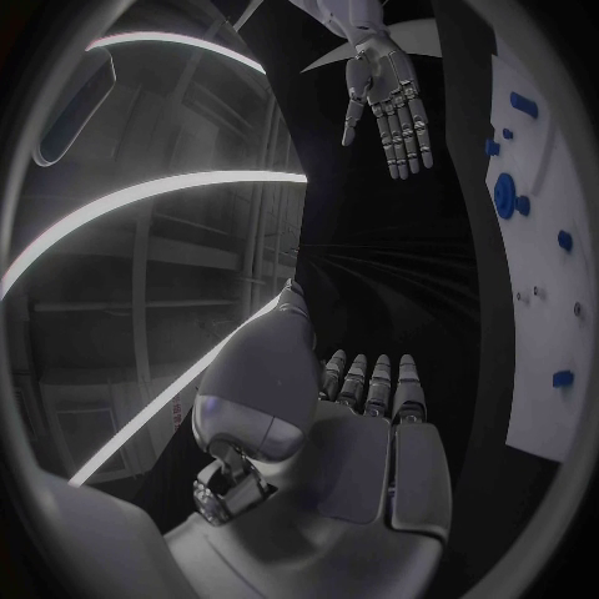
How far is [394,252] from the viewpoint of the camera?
97.5cm

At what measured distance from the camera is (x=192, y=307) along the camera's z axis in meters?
2.172

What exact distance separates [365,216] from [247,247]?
1.578m

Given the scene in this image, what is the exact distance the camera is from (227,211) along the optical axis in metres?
2.209

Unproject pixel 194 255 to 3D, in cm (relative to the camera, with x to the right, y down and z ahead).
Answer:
(-127.7, -43.8, 173.8)

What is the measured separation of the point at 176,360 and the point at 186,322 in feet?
1.615

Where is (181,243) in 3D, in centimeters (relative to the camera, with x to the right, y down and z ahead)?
(-136.2, -51.9, 159.1)

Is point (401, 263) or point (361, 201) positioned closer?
point (401, 263)

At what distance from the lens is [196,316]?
2.249m

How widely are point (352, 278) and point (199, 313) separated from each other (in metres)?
2.259

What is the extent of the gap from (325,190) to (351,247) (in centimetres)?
54.2

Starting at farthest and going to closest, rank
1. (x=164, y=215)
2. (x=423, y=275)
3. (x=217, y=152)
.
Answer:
(x=217, y=152) > (x=164, y=215) > (x=423, y=275)

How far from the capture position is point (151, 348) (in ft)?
5.766

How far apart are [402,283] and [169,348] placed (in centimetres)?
277.3

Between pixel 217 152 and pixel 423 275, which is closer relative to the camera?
pixel 423 275

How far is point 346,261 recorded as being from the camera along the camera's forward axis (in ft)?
3.687

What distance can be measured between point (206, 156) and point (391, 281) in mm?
2596

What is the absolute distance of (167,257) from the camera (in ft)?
4.932

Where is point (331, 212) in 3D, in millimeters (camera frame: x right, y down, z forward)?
(232, -577, 1297)

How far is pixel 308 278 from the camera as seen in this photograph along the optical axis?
1.264m

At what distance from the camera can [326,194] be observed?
1.350m

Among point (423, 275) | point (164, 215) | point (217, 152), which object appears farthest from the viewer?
point (217, 152)

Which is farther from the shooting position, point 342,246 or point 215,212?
point 215,212
